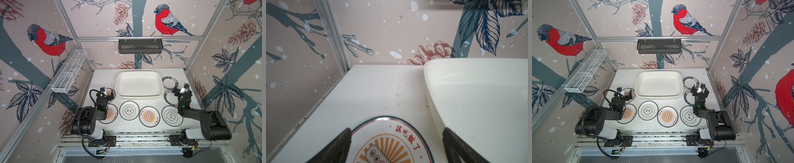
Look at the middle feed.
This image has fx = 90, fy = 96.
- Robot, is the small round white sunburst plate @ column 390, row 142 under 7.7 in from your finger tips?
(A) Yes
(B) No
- (A) Yes
